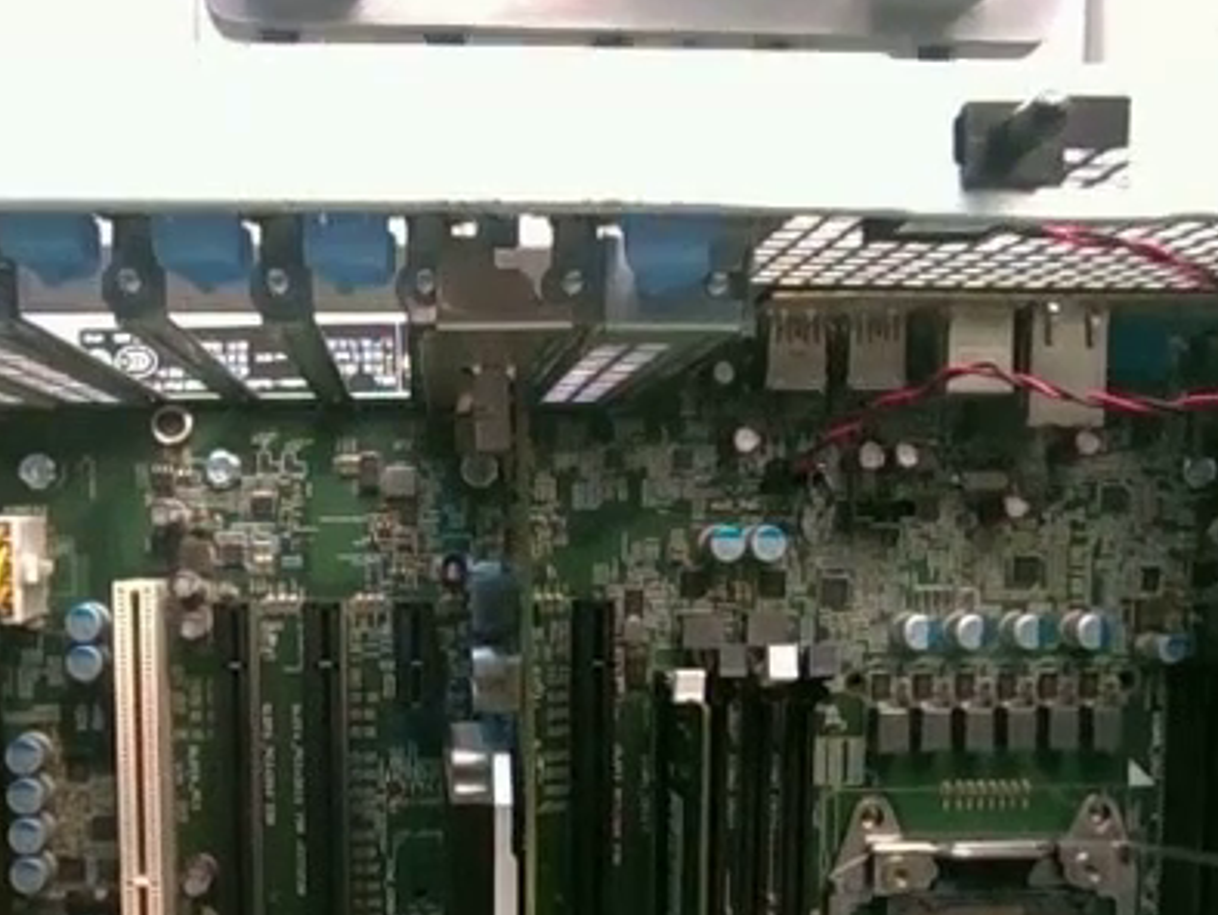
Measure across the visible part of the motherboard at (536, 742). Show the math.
True size ≈ 26.9 cm
Edges: (12, 739), (1165, 746)
Size in the image = √((1165 - 12)² + (746 - 739)²) = 1153 px
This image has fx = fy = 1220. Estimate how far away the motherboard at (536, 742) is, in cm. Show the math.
Distance from the camera = focal length × true size / size in the image = 1220 × 26.9 / 1153 = 28.5 cm
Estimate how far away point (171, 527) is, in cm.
27.0
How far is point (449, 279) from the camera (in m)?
0.168
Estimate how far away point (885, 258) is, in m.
0.218
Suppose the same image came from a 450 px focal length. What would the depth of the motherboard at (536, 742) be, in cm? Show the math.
Distance from the camera = focal length × true size / size in the image = 450 × 26.9 / 1153 = 10.5 cm
